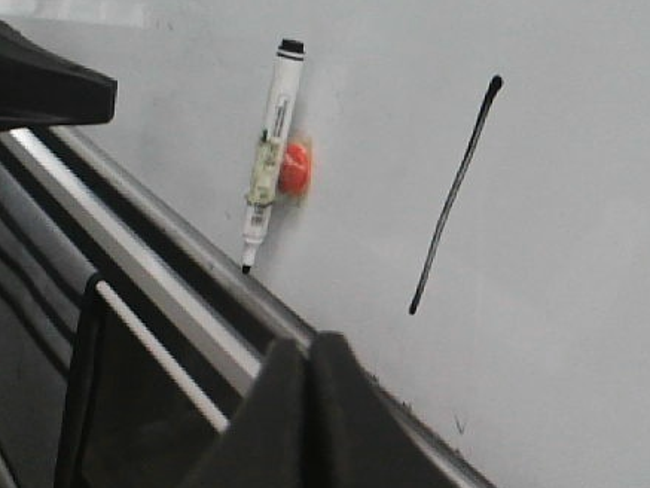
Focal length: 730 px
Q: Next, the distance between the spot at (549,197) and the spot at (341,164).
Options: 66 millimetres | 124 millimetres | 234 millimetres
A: 124 millimetres
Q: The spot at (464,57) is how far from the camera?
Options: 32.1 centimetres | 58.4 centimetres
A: 32.1 centimetres
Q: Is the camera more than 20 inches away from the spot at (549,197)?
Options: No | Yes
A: No
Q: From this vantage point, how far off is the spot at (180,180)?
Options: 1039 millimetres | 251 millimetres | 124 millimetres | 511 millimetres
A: 511 millimetres
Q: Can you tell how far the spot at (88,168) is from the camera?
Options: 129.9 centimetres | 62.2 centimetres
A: 62.2 centimetres
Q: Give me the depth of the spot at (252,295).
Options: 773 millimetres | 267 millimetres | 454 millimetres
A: 454 millimetres
